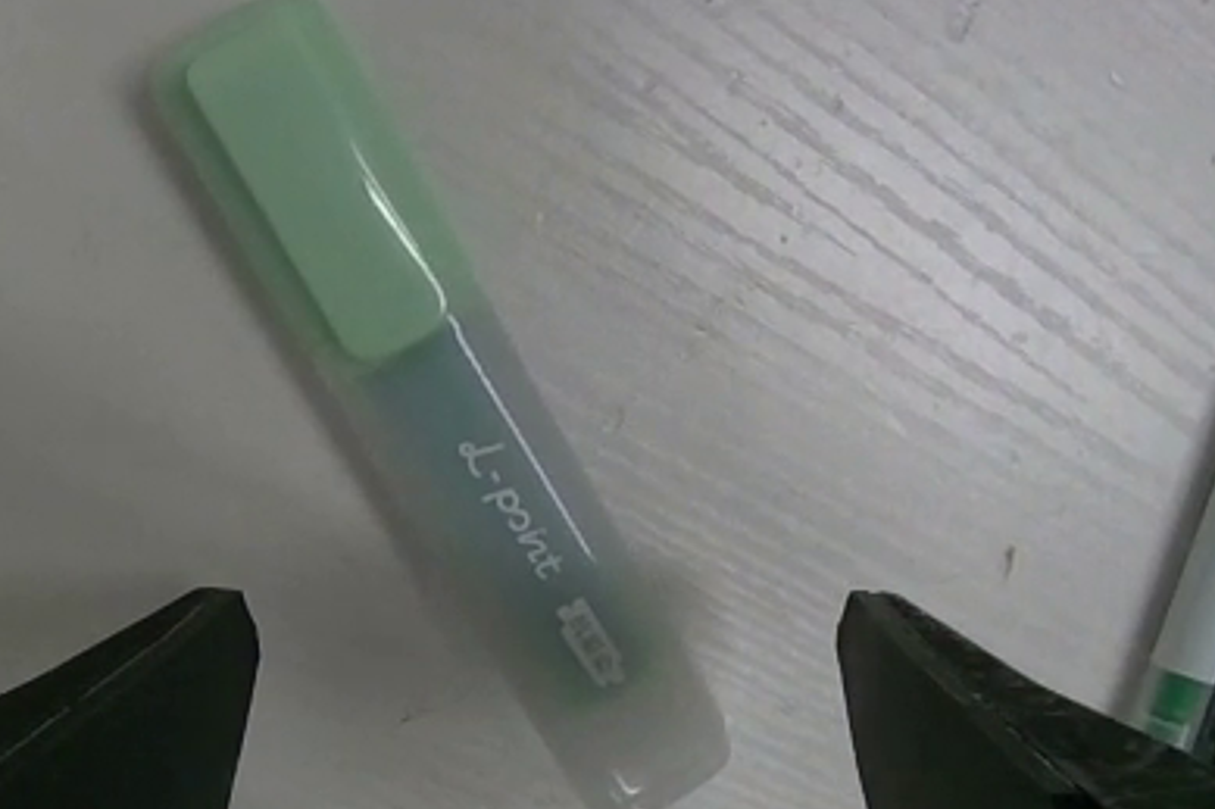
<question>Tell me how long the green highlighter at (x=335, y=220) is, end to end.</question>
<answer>121 mm</answer>
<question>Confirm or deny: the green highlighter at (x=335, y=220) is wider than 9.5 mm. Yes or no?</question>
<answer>yes</answer>
